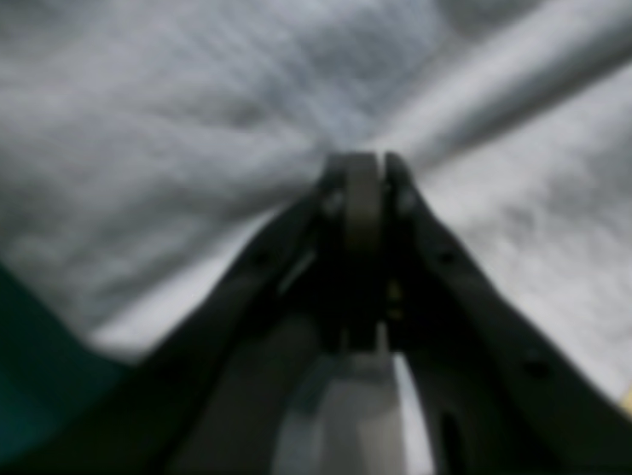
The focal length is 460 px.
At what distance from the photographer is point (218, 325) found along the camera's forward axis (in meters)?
0.070

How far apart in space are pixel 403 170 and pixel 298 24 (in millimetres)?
50

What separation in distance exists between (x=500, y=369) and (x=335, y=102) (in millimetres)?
90

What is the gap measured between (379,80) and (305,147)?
29 millimetres

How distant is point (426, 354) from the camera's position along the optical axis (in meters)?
0.085

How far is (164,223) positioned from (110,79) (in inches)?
1.42

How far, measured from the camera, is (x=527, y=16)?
133mm

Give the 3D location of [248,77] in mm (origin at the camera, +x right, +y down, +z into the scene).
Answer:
(-17, -41, 120)

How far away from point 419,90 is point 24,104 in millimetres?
99

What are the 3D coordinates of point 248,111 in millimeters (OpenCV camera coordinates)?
(-17, -32, 121)

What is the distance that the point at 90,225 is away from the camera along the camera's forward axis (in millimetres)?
115

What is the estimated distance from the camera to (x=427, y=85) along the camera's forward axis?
13.1cm

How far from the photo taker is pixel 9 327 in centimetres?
12.0

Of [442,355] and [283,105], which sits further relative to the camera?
[283,105]

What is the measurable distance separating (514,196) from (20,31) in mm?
129

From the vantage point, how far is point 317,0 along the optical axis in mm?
121

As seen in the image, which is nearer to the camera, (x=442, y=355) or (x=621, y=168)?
(x=442, y=355)

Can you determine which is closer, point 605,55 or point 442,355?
point 442,355

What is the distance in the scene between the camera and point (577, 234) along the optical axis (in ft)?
0.424

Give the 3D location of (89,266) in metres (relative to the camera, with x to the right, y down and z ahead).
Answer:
(-0.054, 0.007, 0.117)

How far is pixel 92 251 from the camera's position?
0.116 meters
